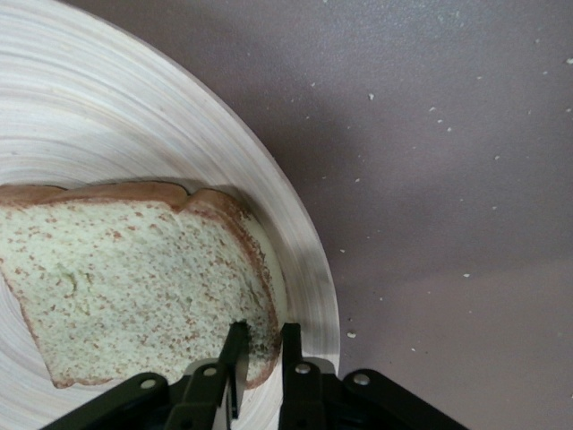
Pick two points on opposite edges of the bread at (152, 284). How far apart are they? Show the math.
Real size ≈ 12.9 cm
Opposite edges: (8, 284), (283, 284)
Size in pixels = 283 − 8 = 275 px
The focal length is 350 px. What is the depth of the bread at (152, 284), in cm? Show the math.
Depth = focal length × real size ÷ size in pixels = 350 × 12.9 ÷ 275 = 16.4 cm
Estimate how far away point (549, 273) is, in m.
0.181
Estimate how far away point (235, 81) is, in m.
0.160
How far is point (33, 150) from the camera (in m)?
0.156
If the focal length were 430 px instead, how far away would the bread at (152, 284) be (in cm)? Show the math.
Depth = focal length × real size ÷ size in pixels = 430 × 12.9 ÷ 275 = 20.2 cm
